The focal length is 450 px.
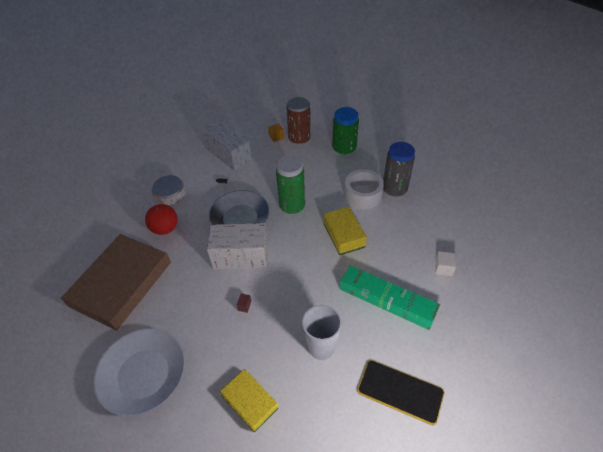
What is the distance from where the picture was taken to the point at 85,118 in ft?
4.713

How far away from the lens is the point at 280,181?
1070 millimetres

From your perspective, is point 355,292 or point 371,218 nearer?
point 355,292

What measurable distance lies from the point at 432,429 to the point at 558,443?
0.216 meters

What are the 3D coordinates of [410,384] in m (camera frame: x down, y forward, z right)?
(0.302, 0.860, 0.207)

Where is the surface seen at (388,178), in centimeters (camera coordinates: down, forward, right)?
(-12.0, 114.2, 22.0)

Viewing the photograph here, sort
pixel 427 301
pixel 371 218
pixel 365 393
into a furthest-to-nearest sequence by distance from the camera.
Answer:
pixel 371 218, pixel 427 301, pixel 365 393

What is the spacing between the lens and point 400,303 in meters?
0.940

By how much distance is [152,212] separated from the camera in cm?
107.8

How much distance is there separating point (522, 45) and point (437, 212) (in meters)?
0.915

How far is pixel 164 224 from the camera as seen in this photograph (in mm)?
1076

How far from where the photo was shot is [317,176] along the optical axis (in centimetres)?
123.8

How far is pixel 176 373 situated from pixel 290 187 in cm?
47.7

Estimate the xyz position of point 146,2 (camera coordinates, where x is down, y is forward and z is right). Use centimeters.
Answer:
(-96.5, 195.1, -66.8)

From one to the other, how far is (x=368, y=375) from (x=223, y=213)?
539mm

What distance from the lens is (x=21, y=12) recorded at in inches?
75.66

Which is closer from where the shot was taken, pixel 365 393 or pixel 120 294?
pixel 365 393

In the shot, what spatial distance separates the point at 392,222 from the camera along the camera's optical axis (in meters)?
1.126

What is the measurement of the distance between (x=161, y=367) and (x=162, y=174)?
568mm

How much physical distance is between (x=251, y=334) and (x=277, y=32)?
1.267 m

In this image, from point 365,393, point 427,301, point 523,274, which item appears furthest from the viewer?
point 523,274

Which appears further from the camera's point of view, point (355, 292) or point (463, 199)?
point (463, 199)

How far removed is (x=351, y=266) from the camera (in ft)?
3.293
